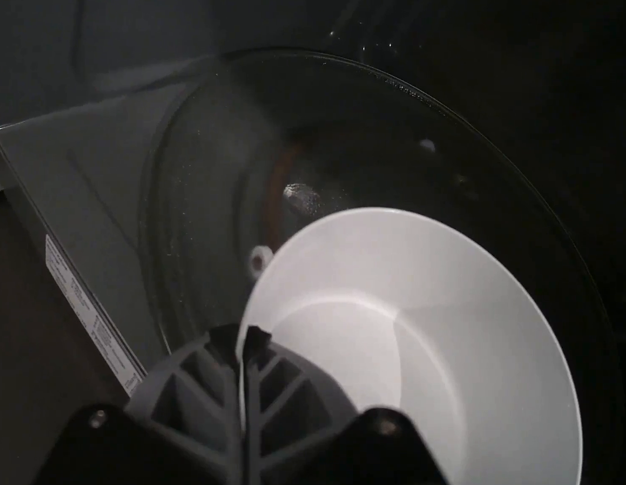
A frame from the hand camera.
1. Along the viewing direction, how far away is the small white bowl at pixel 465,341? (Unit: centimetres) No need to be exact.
17
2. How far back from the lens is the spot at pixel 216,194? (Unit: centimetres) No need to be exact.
19
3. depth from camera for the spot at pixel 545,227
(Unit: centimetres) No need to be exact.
33
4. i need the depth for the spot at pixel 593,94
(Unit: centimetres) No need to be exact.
31
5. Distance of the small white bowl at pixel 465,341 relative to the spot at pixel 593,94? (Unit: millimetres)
255
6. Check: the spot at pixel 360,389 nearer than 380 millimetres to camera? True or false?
True
